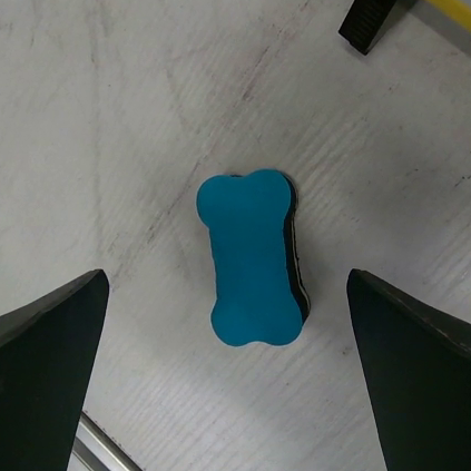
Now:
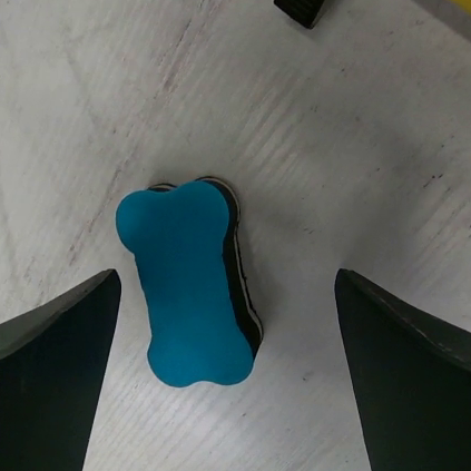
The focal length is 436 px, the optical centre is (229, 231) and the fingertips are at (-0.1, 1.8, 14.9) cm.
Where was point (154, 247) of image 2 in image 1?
[226, 223]
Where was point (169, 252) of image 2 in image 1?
[239, 227]
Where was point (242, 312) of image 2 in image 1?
[294, 284]
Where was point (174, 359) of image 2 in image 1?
[233, 320]
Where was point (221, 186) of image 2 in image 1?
[284, 177]
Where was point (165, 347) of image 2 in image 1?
[227, 310]
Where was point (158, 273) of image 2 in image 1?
[228, 245]
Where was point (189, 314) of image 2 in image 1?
[251, 280]
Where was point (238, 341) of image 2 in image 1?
[291, 306]
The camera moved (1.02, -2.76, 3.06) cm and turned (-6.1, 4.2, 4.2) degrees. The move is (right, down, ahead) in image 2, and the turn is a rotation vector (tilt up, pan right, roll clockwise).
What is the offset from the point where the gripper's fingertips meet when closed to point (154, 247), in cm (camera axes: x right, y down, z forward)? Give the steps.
Match in image 1: (226, 223)
Lens distortion: small
With the camera's turn undone = (226, 223) rotated by (6.1, -4.2, -4.2) degrees = (192, 178)
Disparity in y = 178 - 247 = -69 px
Pixels from centre = 178 - 231 = -53 px
Depth = (focal length · move down - pixels from centre · move ahead) / disparity = (436 · (-2.76) - (-53) · 3.06) / (-69) = (-1203.36 - (-162.18)) / (-69) = -1041.18 / (-69) = 15.1 cm
Right of the camera = (x - centre x) · depth / focal length = (154 - 229) · 15.1 / 436 = -2.6 cm
Down from the camera = (y - centre y) · depth / focal length = (247 - 231) · 15.1 / 436 = 0.6 cm
From the fingertips = (right, down, depth) - fingertips = (-2.6, 0.6, 15.1) - (-0.1, 1.8, 14.9) = (-2.5, -1.2, 0.2) cm
Would the fingertips close on that exact spot? maybe
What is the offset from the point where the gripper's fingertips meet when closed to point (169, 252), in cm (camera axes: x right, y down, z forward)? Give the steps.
Match in image 1: (239, 227)
Lens distortion: small
With the camera's turn undone = (239, 227) rotated by (6.1, -4.2, -4.2) degrees = (205, 181)
Disparity in y = 181 - 252 = -71 px
Pixels from centre = 181 - 231 = -50 px
Depth = (focal length · move down - pixels from centre · move ahead) / disparity = (436 · (-2.76) - (-50) · 3.06) / (-71) = (-1203.36 - (-153)) / (-71) = -1050.36 / (-71) = 14.8 cm
Right of the camera = (x - centre x) · depth / focal length = (169 - 229) · 14.8 / 436 = -2.0 cm
Down from the camera = (y - centre y) · depth / focal length = (252 - 231) · 14.8 / 436 = 0.7 cm
From the fingertips = (right, down, depth) - fingertips = (-2.0, 0.7, 14.8) - (-0.1, 1.8, 14.9) = (-1.9, -1.1, -0.1) cm
Would the fingertips close on that exact spot? maybe
